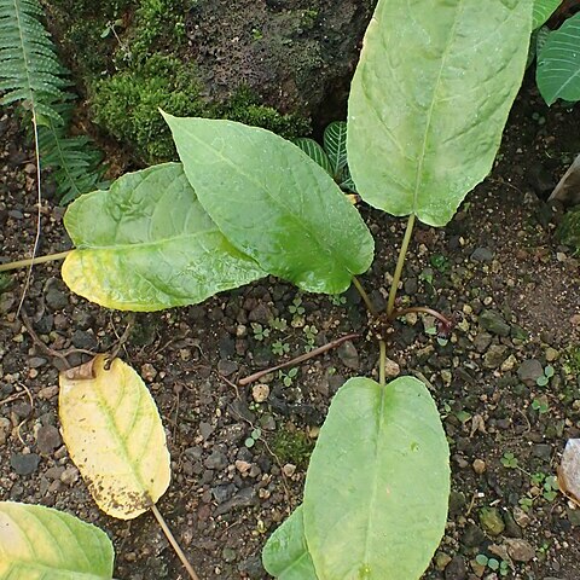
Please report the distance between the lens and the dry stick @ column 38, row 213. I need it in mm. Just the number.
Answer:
792
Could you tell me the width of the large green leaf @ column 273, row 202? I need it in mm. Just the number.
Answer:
67
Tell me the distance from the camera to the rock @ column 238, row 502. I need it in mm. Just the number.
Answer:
726
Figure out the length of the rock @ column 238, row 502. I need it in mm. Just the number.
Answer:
28
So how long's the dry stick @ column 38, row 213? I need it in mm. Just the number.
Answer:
144
